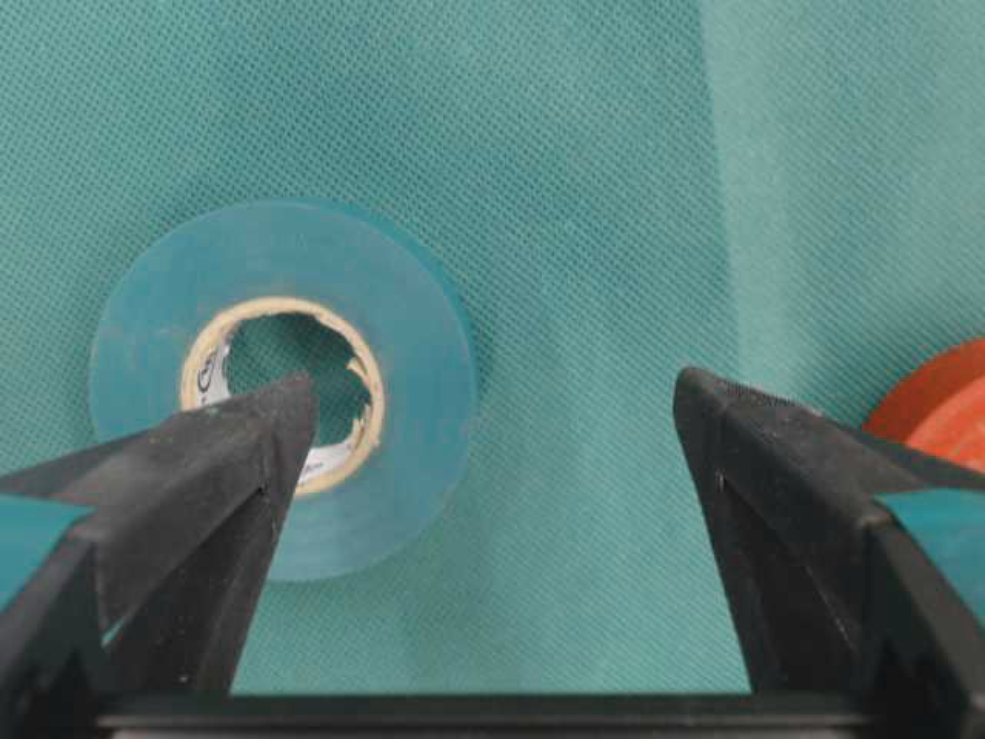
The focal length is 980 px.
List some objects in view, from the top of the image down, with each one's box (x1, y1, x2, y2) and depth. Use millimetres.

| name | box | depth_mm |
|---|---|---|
| clear blue tape roll | [89, 200, 477, 580] | 180 |
| red round object | [863, 339, 985, 471] | 183 |

